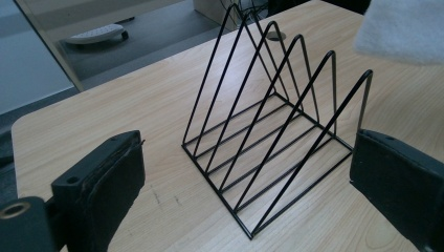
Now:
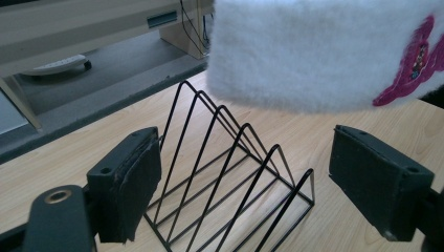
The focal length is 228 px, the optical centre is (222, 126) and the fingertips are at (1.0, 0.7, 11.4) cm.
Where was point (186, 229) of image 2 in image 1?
[223, 164]
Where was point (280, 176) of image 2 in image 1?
[319, 124]
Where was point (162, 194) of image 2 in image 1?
[201, 132]
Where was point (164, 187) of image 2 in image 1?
[203, 127]
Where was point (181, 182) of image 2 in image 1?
[218, 124]
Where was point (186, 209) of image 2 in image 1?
[223, 147]
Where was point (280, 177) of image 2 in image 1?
[319, 125]
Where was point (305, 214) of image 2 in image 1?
[344, 159]
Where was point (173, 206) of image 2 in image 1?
[210, 143]
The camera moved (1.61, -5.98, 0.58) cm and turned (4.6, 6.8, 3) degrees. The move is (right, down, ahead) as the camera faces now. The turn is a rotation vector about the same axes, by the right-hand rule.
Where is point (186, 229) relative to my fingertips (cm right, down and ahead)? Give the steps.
Match in image 1: (223, 164)
Lens distortion: small
Corrected for the turn = (223, 164) rotated by (-4.6, -6.8, -3) degrees = (198, 184)
Shift in y = 184 − 229 = -45 px
Pixels from centre = 184 − 126 = 58 px
Depth = (focal length × move down − pixels from centre × move ahead) / shift = (228 × (-5.98) − 58 × 0.58) / (-45) = (-1363.44 − 33.64) / (-45) = -1397.08 / (-45) = 31.0 cm
Right of the camera = (x − centre x) × depth / focal length = (186 − 222) × 31.0 / 228 = -4.9 cm
Down from the camera = (y − centre y) × depth / focal length = (229 − 126) × 31.0 / 228 = 14.0 cm
From the fingertips = (right, down, depth) − fingertips = (-4.9, 14.0, 31.0) − (1.0, 0.7, 11.4) = (-5.9, 13.3, 19.6) cm
Between the fingers? no
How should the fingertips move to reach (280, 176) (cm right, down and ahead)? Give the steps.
Match in image 1: (319, 124)
Lens distortion: small
Corrected for the turn = (319, 124) rotated by (-4.6, -6.8, -3) degrees = (289, 138)
Shift in y = 138 − 176 = -38 px
Pixels from centre = 138 − 126 = 12 px
Depth = (focal length × move down − pixels from centre × move ahead) / shift = (228 × (-5.98) − 12 × 0.58) / (-38) = (-1363.44 − 6.96) / (-38) = -1370.4 / (-38) = 36.1 cm
Right of the camera = (x − centre x) × depth / focal length = (280 − 222) × 36.1 / 228 = 9.2 cm
Down from the camera = (y − centre y) × depth / focal length = (176 − 126) × 36.1 / 228 = 7.9 cm
From the fingertips = (right, down, depth) − fingertips = (9.2, 7.9, 36.1) − (1.0, 0.7, 11.4) = (8.2, 7.2, 24.7) cm
Between the fingers? no
